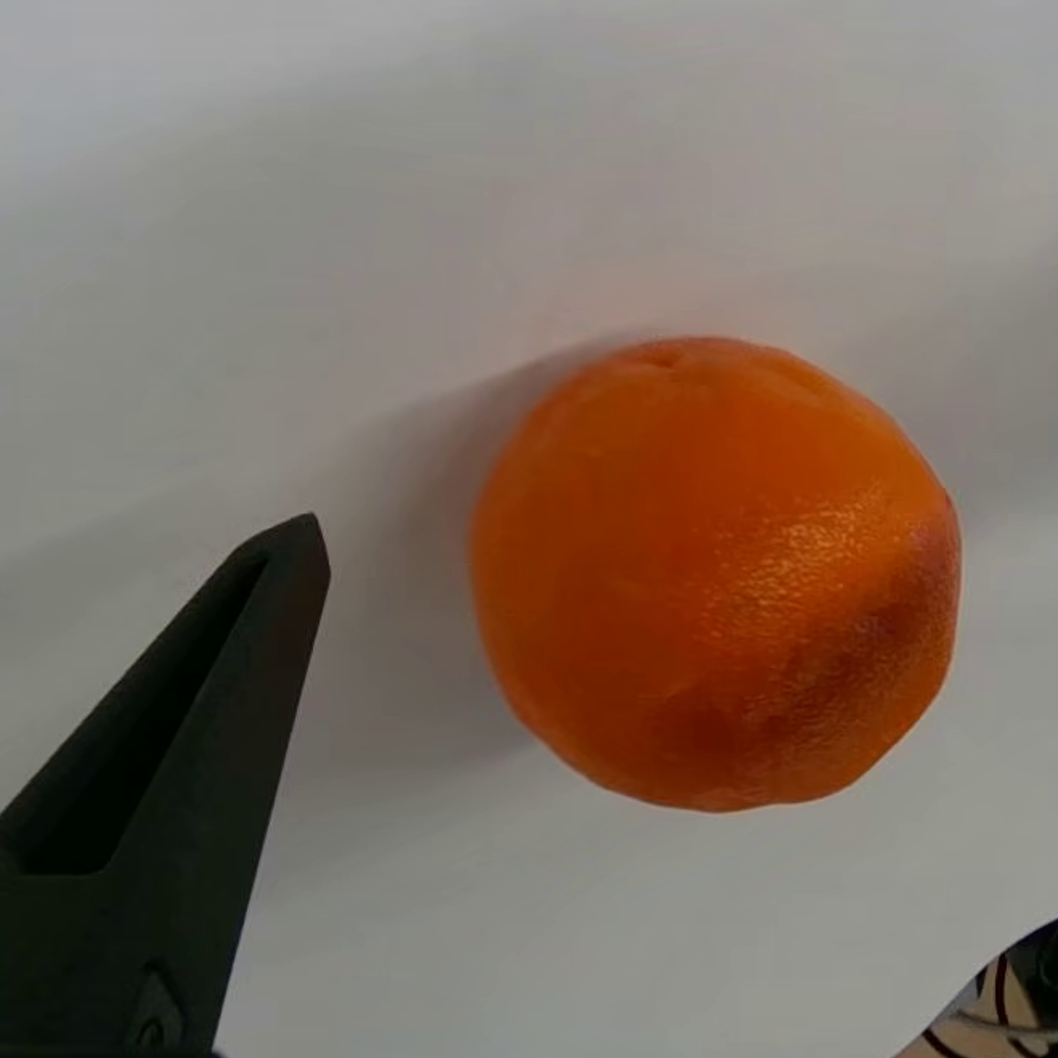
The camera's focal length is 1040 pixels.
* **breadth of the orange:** 0.07 m
